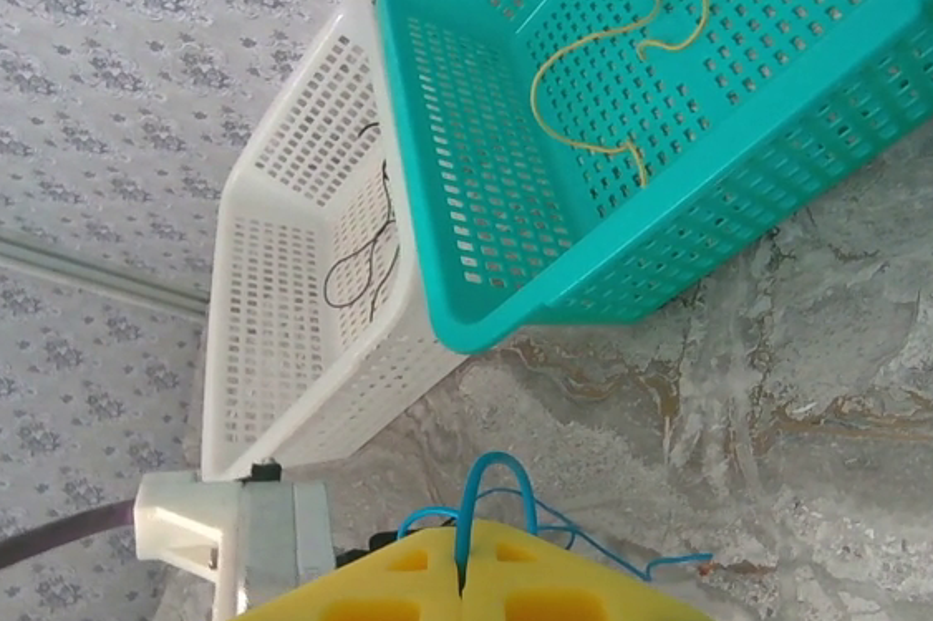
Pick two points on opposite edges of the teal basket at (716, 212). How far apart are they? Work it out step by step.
Real size ~ 24.3 cm
Edges: (396, 134), (905, 134)
Size in the image = 905 - 396 = 509 px
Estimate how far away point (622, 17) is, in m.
0.409
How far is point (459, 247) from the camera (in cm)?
32.0
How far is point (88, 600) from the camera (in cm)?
76.9
